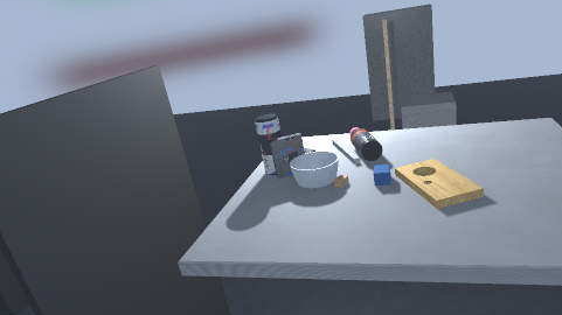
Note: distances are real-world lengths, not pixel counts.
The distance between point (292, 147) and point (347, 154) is 5.5 in.
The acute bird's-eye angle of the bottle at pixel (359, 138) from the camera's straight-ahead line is 1 deg.
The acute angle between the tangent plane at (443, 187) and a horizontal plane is 0 deg.
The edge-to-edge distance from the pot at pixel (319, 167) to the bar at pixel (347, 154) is 2.2 in.
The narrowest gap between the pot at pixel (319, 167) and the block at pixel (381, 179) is 2.9 in.
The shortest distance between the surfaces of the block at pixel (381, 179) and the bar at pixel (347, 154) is 3.5 in.
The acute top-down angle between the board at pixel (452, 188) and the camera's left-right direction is 80 deg.
